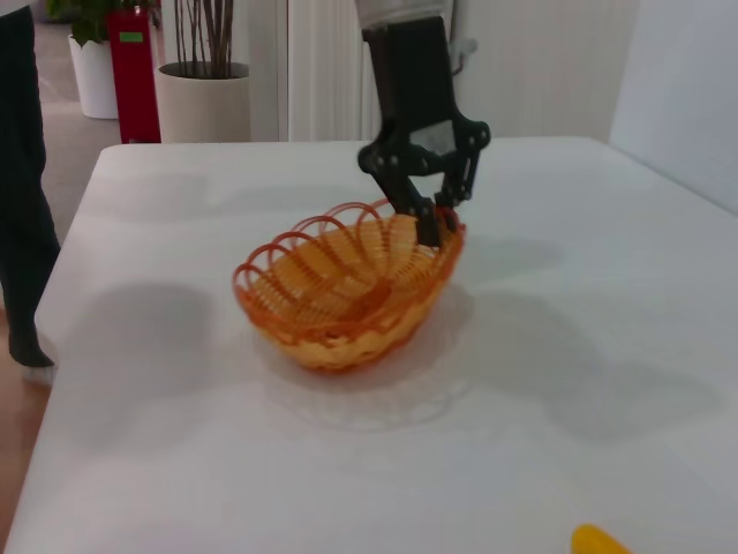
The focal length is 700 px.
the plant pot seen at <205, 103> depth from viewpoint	224.7 cm
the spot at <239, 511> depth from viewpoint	30.4 cm
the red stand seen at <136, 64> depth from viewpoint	314.5 cm
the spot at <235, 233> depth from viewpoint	57.8 cm
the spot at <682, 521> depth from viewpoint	31.1 cm
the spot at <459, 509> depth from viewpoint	31.1 cm
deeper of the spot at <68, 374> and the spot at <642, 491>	the spot at <68, 374>
